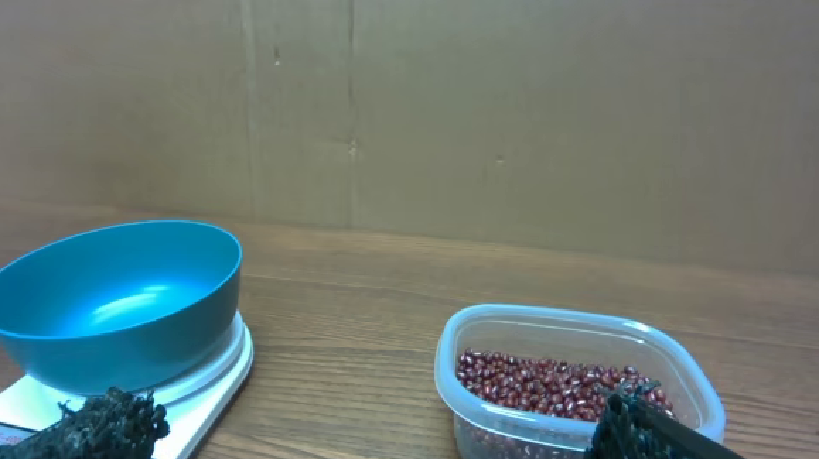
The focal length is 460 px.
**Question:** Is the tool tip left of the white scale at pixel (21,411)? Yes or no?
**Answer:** no

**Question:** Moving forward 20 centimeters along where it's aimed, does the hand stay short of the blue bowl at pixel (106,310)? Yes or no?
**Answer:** yes

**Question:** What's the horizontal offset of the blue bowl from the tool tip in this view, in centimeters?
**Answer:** 22.5 centimeters left

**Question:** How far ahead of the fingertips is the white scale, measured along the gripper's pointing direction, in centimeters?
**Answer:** 15.9 centimeters

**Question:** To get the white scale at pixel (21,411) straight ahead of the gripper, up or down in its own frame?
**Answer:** down

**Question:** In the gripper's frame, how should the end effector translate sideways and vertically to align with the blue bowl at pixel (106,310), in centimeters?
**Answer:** 22.5 centimeters left, then 13.1 centimeters down

